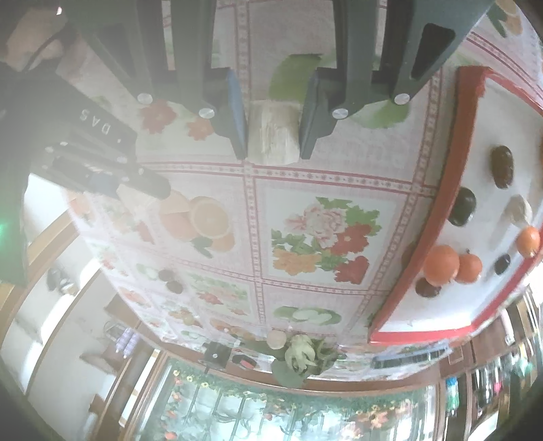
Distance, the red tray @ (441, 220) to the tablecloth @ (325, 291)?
5.5 inches

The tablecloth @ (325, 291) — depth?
7.9 inches

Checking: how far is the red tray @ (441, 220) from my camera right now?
4.0 inches

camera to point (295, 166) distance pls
5.4 inches

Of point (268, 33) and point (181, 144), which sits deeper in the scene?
Point (181, 144)

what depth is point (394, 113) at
4.0 inches

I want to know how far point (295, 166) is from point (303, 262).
3.6 inches

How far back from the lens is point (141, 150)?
6.3 inches

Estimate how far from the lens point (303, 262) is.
7.3 inches

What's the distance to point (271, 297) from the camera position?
8.9 inches

